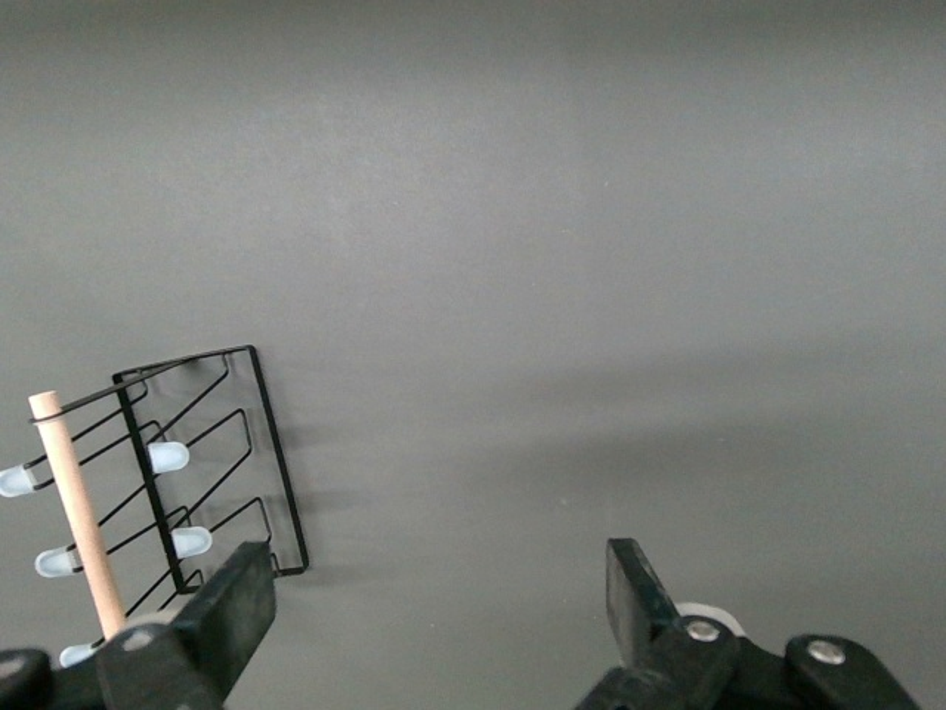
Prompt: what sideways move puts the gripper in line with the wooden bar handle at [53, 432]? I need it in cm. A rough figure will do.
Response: left: 21

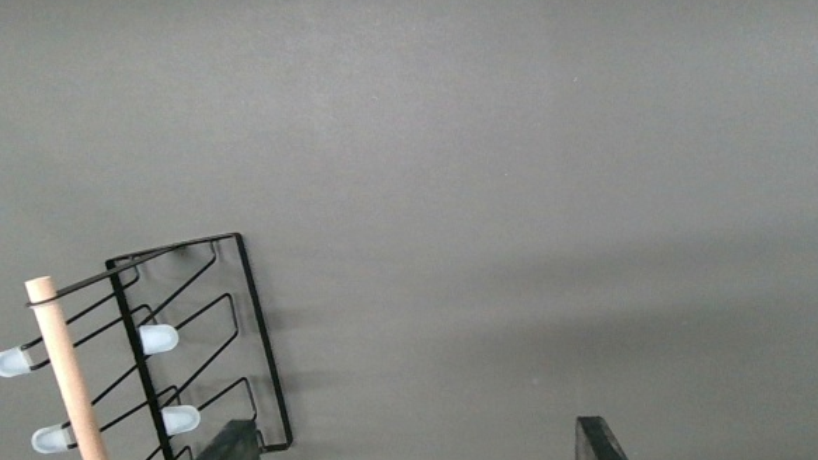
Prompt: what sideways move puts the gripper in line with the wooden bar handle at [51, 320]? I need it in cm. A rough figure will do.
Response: left: 20

